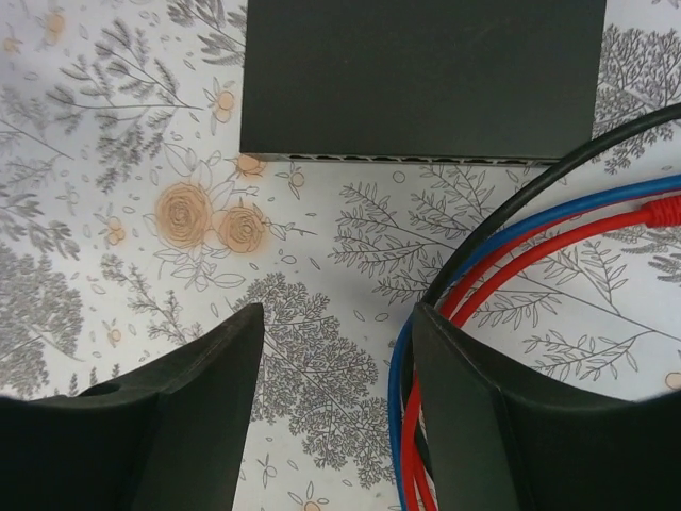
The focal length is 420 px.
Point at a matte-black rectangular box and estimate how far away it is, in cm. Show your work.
Position in the image: (384, 80)
Edge pixels: (244, 81), (596, 81)
Span in the image = 596 − 244 = 352 px
True span ≈ 15.6 cm
Depth = focal length × true span ÷ span in the image = 420 × 15.6 ÷ 352 = 18.6 cm
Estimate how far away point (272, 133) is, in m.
0.204
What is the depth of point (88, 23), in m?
0.262
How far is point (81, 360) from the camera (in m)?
0.279
